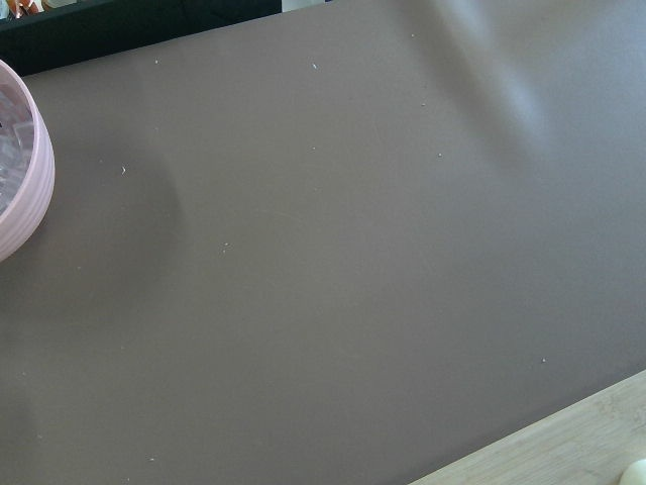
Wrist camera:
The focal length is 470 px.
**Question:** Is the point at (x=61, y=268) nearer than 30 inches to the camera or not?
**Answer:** Yes.

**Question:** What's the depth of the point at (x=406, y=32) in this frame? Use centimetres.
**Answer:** It's 50.7 centimetres away.

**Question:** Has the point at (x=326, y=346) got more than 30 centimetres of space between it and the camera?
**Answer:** Yes.

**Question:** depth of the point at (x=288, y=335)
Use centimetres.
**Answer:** Maybe 40.3 centimetres.

